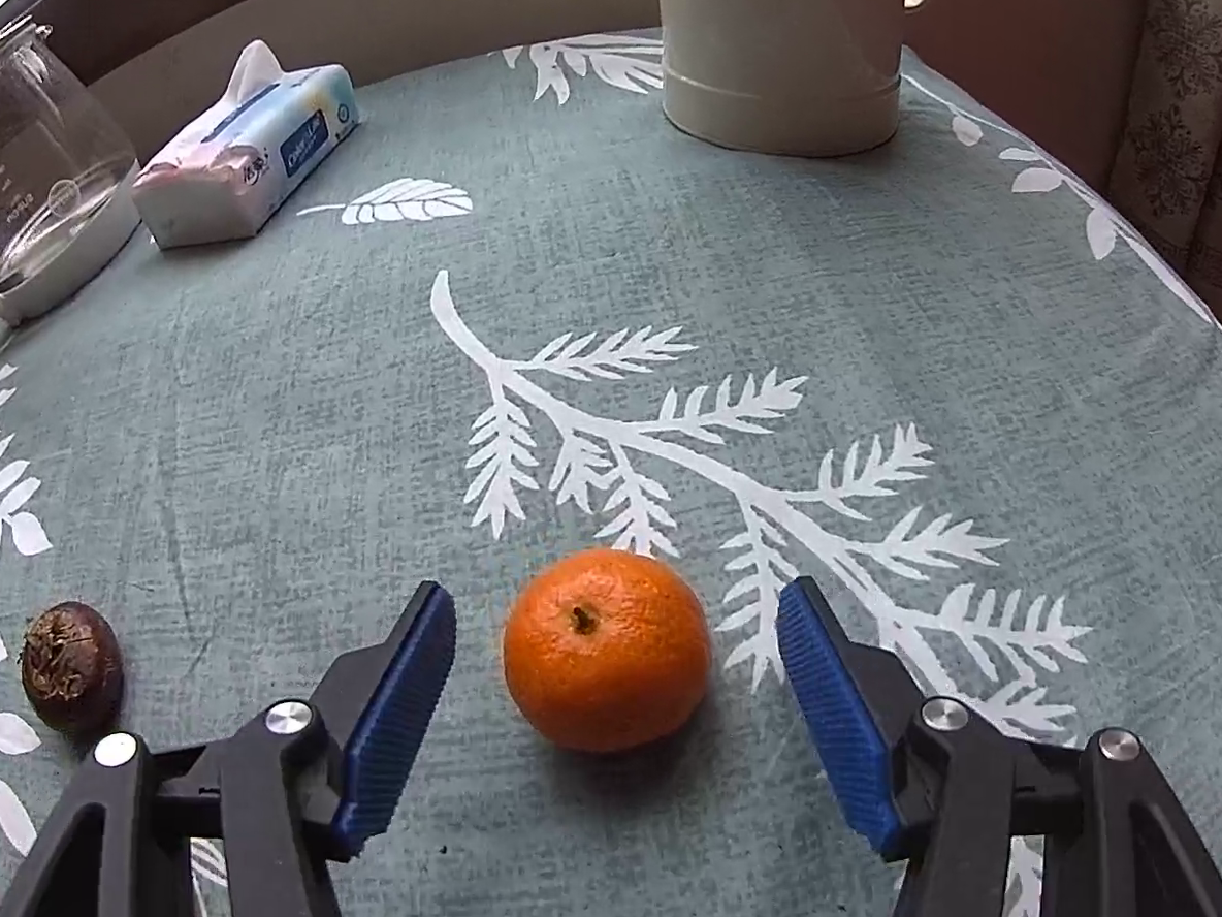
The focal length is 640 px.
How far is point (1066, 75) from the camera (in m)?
0.516
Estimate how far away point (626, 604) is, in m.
0.108
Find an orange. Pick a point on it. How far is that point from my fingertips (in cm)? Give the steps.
Where the fingertips would meet: at (621, 601), depth ~ 12.9 cm
Orange: at (608, 632), depth ~ 10.5 cm
Forward = object depth - fingertip depth = 10.5 - 12.9 = -2.4 cm
Right of the fingertips ~ -0.3 cm
Down from the fingertips ~ -0.1 cm
Distance = sqrt(forward**2 + right**2 + down**2) = sqrt((-2.4)**2 + (-0.3)**2 + (-0.1)**2) = 2.4 cm
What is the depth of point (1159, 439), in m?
0.141
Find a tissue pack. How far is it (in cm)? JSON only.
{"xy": [247, 152], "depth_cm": 26.3}
